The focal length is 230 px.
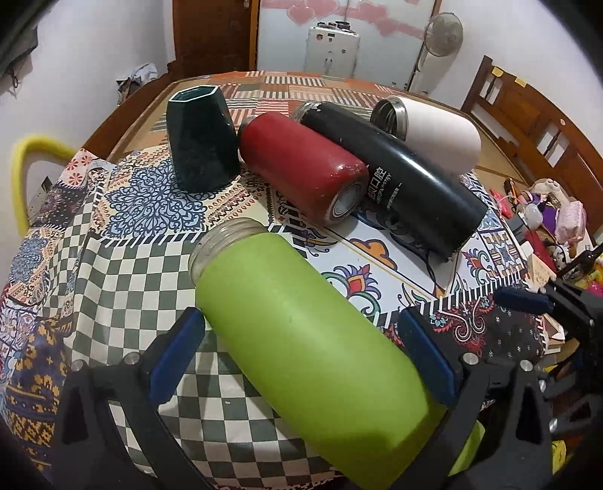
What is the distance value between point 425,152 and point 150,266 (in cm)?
28.2

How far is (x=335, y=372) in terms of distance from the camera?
2.99 inches

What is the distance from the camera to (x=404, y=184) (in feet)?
0.530

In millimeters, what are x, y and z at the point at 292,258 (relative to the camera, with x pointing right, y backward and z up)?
(-4, -109, -7)

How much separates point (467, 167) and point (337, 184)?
216 millimetres

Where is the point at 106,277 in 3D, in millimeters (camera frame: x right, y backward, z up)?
(-164, -141, -29)

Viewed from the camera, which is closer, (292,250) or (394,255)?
(292,250)

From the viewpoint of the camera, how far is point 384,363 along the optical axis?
0.079 meters

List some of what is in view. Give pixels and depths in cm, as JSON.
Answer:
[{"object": "red cup", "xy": [302, 170], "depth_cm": 15.6}, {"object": "black cup", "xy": [396, 177], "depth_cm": 16.4}, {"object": "white cup", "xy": [433, 132], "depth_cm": 19.5}, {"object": "dark green faceted cup", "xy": [200, 136], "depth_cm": 16.6}, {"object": "lime green cup", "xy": [309, 339], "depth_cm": 8.3}]

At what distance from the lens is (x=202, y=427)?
0.311 feet

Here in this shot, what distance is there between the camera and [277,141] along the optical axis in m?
0.168

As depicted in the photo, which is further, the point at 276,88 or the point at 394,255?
the point at 276,88

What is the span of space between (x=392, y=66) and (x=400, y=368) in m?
2.374

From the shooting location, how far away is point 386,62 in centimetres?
152.9

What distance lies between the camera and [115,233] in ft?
0.544

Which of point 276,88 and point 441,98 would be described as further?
point 441,98

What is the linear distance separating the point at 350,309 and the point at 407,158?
0.133 meters

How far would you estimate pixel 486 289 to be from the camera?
170mm
